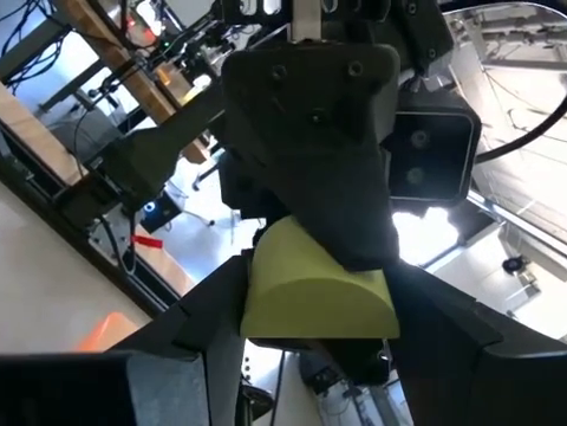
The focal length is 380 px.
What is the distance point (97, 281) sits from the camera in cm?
47.5

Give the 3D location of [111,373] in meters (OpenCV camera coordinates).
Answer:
(-0.016, 0.015, 0.035)

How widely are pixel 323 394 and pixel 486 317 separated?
144.62 inches

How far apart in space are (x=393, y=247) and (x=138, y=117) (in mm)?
3030

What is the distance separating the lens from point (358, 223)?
9.5 centimetres

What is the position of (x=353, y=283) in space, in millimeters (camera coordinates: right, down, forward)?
(16, 16, 88)

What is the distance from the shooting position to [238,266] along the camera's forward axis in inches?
3.83

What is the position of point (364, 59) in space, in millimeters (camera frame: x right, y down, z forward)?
(23, -44, 109)

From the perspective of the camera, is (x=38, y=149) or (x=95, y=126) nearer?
(x=38, y=149)

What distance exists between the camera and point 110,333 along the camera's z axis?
1.184ft

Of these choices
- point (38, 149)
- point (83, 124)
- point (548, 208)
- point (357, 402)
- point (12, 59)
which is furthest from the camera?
point (548, 208)

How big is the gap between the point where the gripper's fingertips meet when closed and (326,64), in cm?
6.0

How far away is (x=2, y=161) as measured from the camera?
42.7 cm

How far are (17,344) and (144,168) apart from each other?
215mm

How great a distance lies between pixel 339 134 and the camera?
0.344 ft

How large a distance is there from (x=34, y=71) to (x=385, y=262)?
1.63 m

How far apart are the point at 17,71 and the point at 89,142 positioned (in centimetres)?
102.8

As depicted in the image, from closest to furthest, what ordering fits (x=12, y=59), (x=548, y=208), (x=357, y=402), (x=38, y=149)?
1. (x=38, y=149)
2. (x=12, y=59)
3. (x=357, y=402)
4. (x=548, y=208)

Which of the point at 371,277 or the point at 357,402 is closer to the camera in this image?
the point at 371,277

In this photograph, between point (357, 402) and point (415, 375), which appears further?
point (357, 402)

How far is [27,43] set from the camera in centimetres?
124.4

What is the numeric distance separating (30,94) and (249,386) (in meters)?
2.02

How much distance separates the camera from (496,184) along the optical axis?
4.39 metres

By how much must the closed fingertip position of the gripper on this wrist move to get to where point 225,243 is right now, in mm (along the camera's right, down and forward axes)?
(-564, 268, 3559)

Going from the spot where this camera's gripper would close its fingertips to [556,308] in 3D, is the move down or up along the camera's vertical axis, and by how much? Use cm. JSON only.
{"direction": "down", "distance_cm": 101.3}

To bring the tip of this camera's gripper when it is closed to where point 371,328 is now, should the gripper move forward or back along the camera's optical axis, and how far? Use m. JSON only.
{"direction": "back", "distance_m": 0.018}

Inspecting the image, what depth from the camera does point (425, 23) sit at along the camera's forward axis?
133 mm
